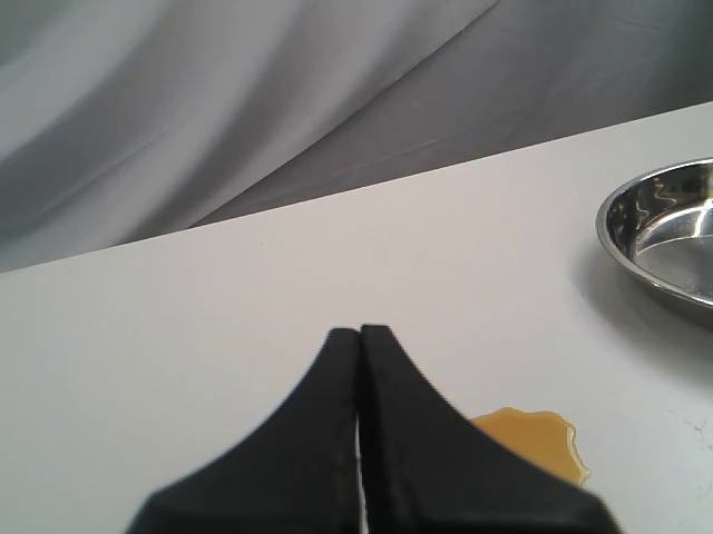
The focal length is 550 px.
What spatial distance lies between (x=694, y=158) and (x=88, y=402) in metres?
0.534

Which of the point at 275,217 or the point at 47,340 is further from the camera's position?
the point at 275,217

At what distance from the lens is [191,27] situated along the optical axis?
0.905 meters

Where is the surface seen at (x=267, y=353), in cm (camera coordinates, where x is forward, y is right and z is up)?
(41.9, -6.6, -8.5)

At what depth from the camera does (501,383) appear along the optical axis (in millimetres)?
342

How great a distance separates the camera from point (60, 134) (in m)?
0.960

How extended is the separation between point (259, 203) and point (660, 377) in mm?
872

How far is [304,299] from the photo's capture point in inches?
18.43

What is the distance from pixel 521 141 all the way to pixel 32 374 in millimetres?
886

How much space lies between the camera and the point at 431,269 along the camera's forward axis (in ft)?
1.519

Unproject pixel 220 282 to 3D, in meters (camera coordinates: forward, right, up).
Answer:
(0.520, -0.127, -0.038)

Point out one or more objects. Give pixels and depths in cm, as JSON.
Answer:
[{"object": "spill", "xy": [536, 441], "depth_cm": 29.8}, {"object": "plate", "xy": [625, 206], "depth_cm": 42.7}]

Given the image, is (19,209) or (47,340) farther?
(19,209)

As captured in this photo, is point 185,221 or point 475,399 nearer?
point 475,399

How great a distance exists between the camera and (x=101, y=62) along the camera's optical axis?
0.910 metres

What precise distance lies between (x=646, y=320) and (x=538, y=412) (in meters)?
0.107

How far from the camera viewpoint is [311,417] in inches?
3.08

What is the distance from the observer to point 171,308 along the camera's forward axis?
498mm
